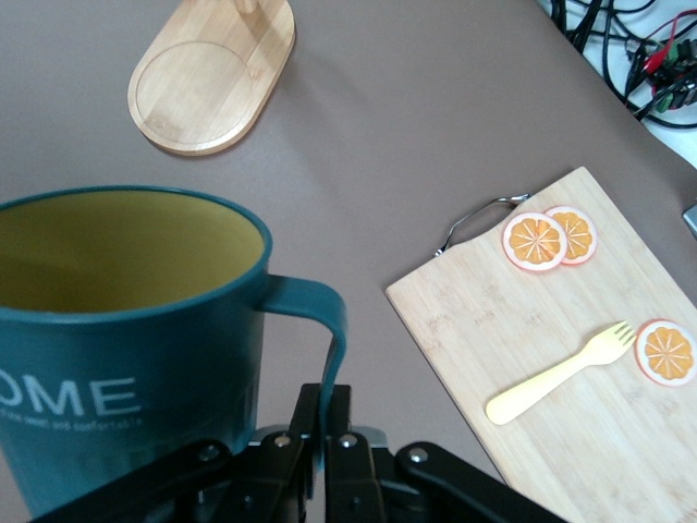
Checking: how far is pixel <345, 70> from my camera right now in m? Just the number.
0.454

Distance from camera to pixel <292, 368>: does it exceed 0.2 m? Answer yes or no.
Yes.

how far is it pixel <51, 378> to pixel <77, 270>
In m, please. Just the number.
0.068

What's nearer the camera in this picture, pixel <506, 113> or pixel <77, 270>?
pixel <77, 270>

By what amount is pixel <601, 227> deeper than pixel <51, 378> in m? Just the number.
0.313

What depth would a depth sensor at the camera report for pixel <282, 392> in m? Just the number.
0.388

